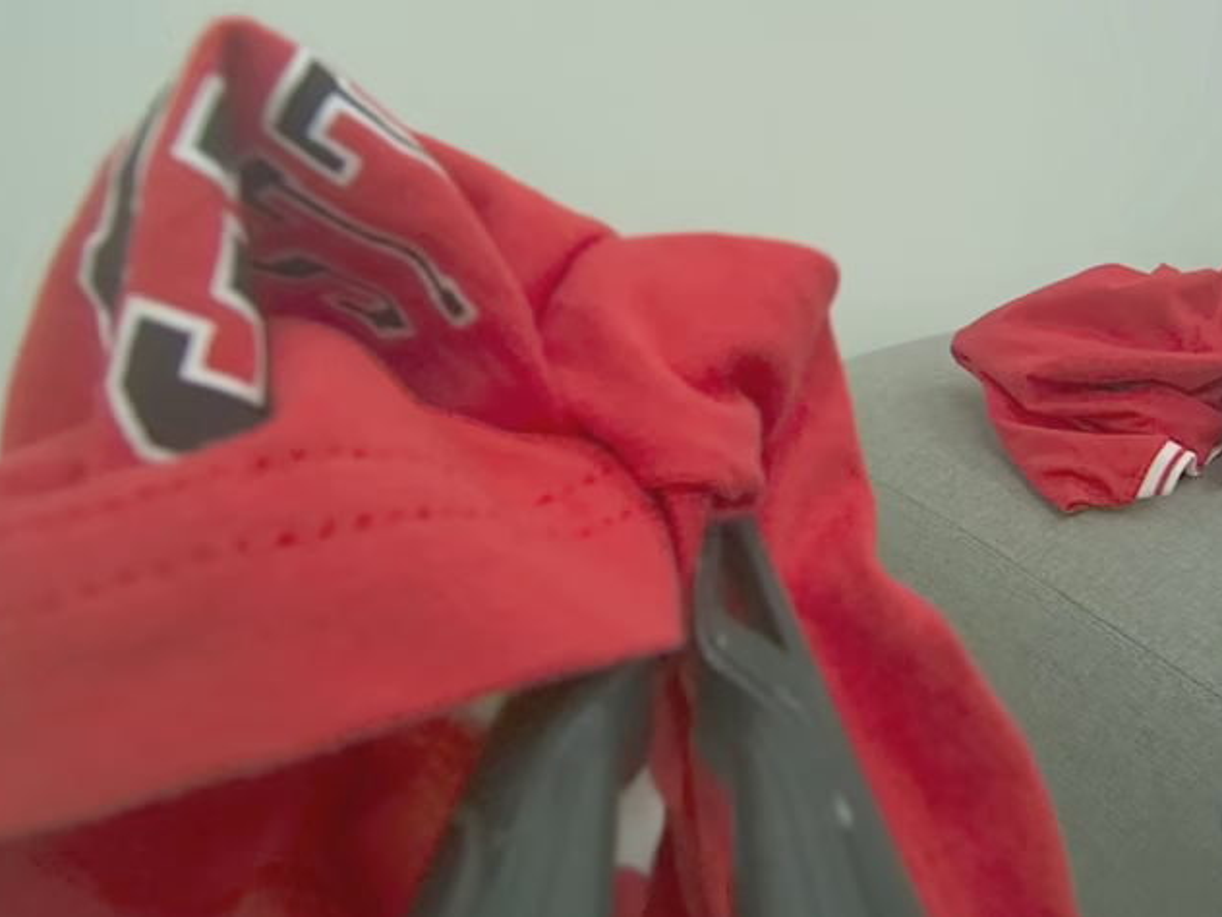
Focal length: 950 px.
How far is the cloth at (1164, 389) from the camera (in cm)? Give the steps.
Real size ≈ 11.6 cm
Opposite edges: (1144, 274), (1181, 478)
Size in the image = √((1181 − 1144)² + (478 − 274)²) = 207 px
Distance = focal length × real size ÷ size in the image = 950 × 11.6 ÷ 207 = 53.2 cm
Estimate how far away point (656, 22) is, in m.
0.599
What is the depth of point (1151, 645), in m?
0.451
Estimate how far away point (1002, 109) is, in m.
0.783
